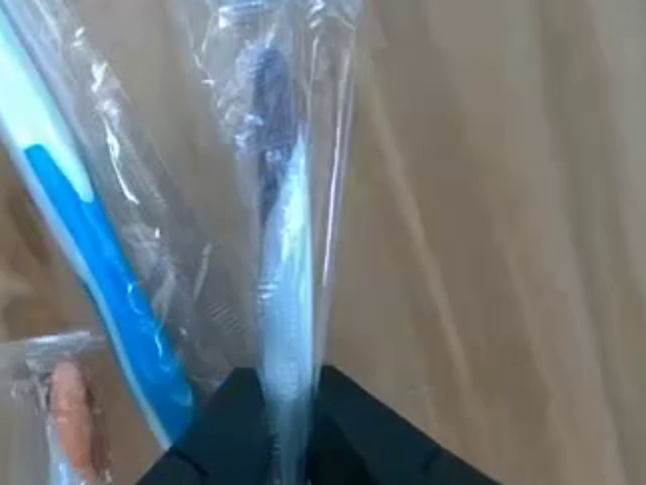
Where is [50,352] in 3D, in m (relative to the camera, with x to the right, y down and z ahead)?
(-0.049, 0.020, 0.110)

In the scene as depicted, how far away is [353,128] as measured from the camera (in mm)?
107

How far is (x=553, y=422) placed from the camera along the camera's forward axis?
111 mm

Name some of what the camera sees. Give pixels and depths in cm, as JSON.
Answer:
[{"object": "blue-handled toothbrush", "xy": [68, 220], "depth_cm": 10.1}, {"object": "handle", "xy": [282, 348], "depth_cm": 10.3}]

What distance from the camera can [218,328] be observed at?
108 mm

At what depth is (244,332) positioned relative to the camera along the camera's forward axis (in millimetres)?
108

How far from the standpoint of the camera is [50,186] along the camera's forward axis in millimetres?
101

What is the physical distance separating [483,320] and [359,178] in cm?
3.1

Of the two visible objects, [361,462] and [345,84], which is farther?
[345,84]

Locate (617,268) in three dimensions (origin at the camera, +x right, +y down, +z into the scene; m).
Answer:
(0.046, 0.004, 0.109)

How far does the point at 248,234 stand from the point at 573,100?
0.055 metres

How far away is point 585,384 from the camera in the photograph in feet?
0.364

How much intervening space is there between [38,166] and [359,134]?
53 millimetres

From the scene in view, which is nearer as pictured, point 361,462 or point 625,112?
point 361,462

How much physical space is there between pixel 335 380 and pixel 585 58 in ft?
0.205

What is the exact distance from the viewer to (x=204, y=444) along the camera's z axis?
2.88 inches

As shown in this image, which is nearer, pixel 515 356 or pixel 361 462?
pixel 361 462

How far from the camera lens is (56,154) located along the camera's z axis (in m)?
0.101
